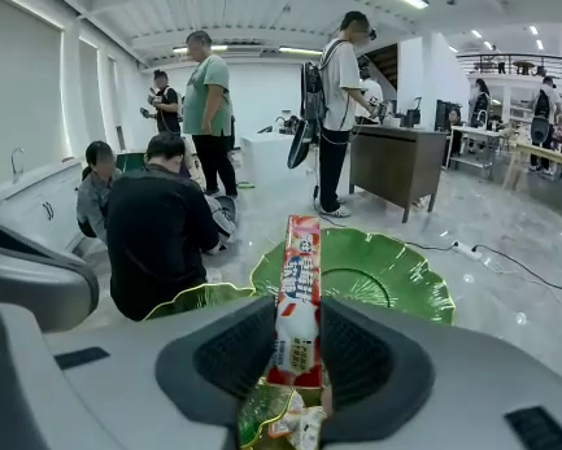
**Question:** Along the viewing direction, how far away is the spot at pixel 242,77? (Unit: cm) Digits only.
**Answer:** 385

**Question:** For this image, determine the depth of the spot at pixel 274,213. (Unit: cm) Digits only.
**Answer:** 183

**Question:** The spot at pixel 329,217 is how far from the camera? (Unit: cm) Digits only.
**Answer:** 168

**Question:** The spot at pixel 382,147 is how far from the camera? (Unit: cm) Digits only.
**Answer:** 144

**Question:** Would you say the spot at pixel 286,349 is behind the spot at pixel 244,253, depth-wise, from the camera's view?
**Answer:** No.

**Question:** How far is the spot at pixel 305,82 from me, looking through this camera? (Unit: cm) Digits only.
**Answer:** 118

